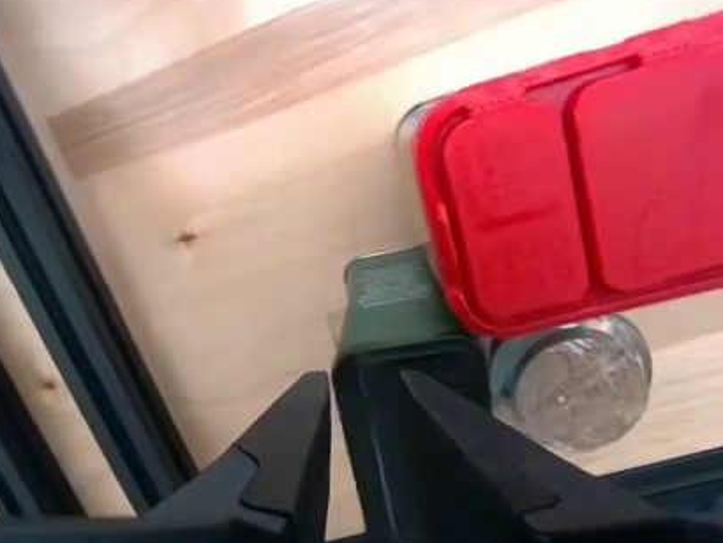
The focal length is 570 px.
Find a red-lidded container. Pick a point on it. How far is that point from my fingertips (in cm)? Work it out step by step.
Where the fingertips would meet: pixel (357, 396), depth ≈ 11.0 cm
Red-lidded container: pixel (618, 150), depth ≈ 10.0 cm
Ahead = object depth - fingertip depth = 10.0 - 11.0 = -1.0 cm
Right of the fingertips ≈ 4.5 cm
Down from the fingertips ≈ -4.5 cm
Straight-line distance = sqrt(ahead^2 + right^2 + down^2) = sqrt((-1.0)^2 + 4.5^2 + (-4.5)^2) = 6.4 cm
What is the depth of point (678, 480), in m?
0.205
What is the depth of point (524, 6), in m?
0.164
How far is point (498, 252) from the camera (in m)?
0.108
